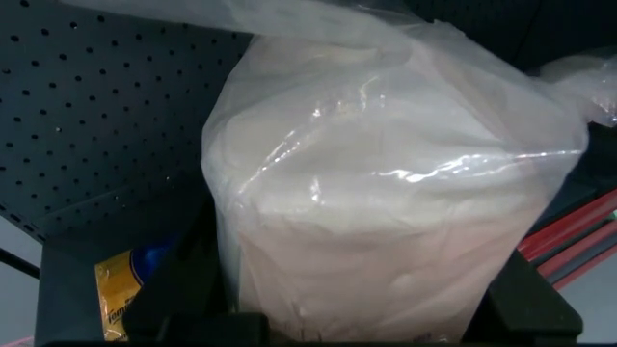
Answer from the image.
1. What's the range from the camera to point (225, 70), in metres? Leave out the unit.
0.399
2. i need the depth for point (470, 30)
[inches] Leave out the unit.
21.3
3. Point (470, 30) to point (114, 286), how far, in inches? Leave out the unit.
25.5
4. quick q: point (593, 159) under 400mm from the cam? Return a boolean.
false
